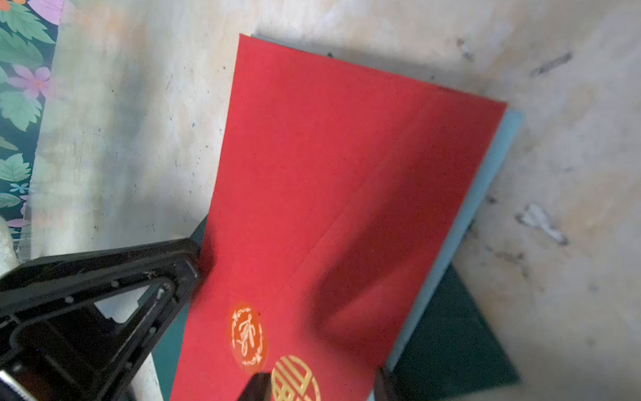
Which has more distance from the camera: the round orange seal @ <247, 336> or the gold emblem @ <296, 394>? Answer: the round orange seal
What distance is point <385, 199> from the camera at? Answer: 8.9 centimeters
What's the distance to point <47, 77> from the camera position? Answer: 45.5 centimeters
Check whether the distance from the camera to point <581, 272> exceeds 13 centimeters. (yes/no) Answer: no
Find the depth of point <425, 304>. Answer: 8.4 centimeters
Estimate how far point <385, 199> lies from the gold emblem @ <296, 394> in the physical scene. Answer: 7.7 centimeters
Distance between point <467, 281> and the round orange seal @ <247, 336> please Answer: 9.5 centimeters
